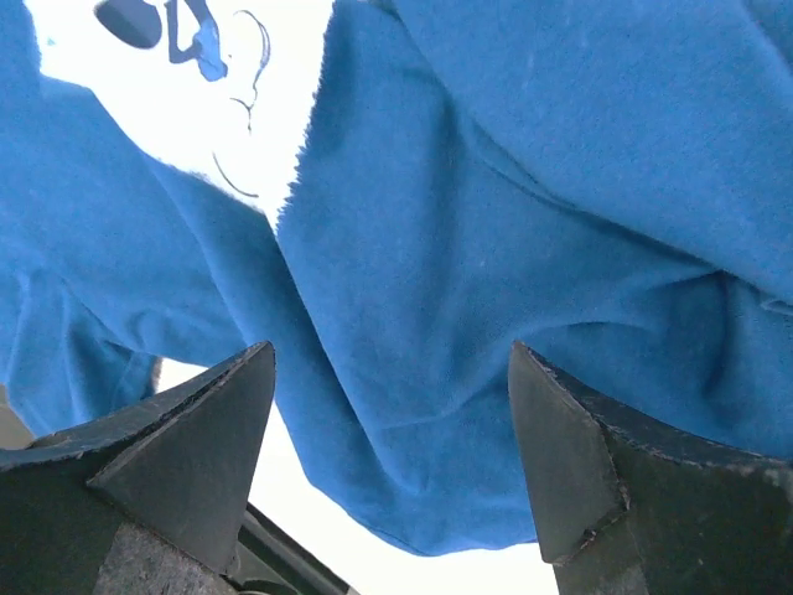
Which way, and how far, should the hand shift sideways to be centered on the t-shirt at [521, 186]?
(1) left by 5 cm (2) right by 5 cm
2
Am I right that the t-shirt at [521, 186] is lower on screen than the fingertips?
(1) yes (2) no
2
